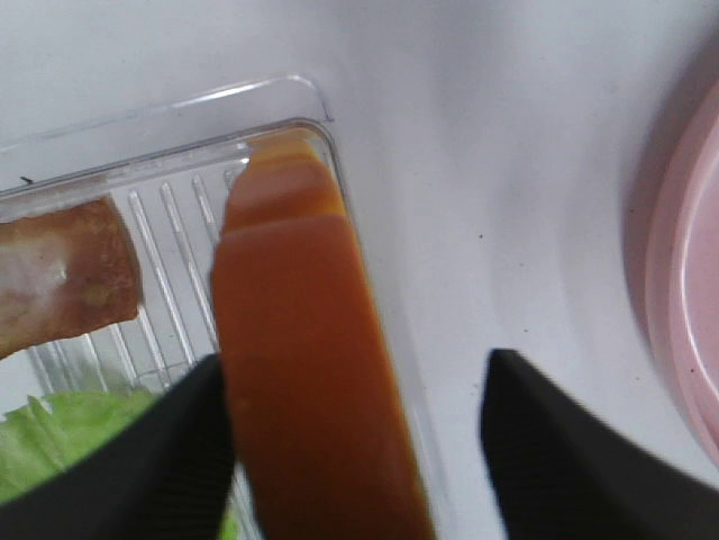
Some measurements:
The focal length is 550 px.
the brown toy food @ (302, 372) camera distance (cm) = 7.7
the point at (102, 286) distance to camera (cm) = 19.1
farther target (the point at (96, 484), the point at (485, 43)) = point at (485, 43)
